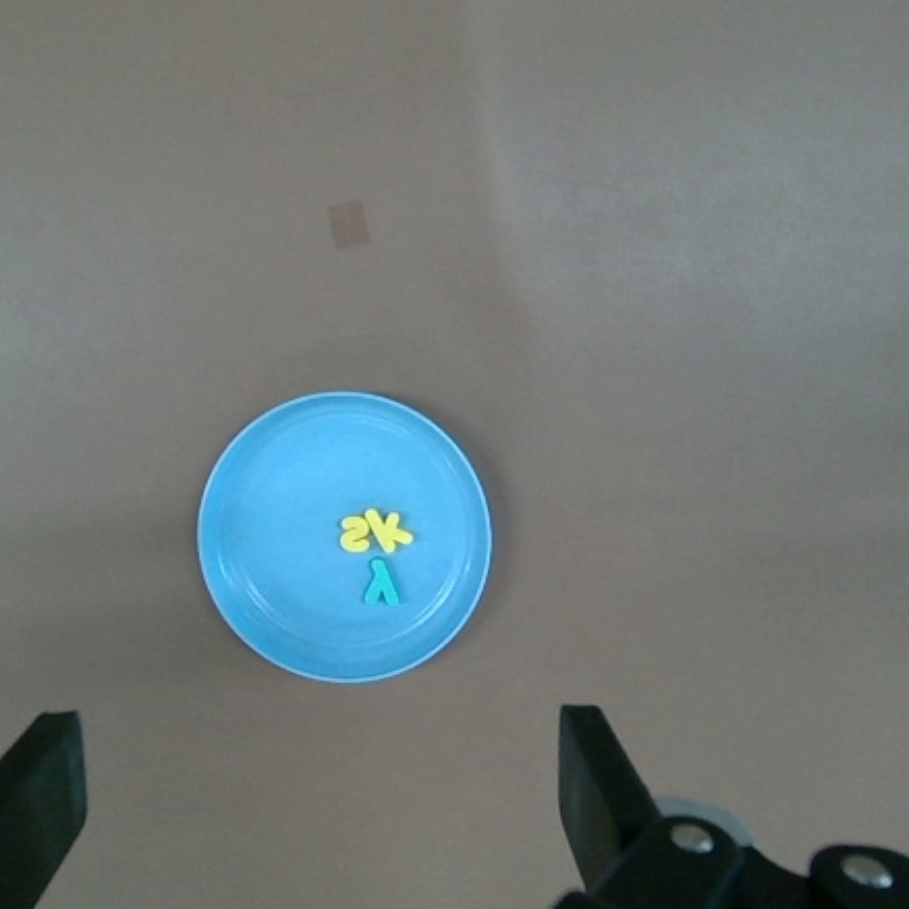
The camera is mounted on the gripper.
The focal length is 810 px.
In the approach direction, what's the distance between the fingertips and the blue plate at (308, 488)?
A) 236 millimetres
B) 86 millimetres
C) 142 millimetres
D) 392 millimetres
D) 392 millimetres

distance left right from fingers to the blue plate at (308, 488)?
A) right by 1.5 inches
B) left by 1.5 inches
B) left by 1.5 inches

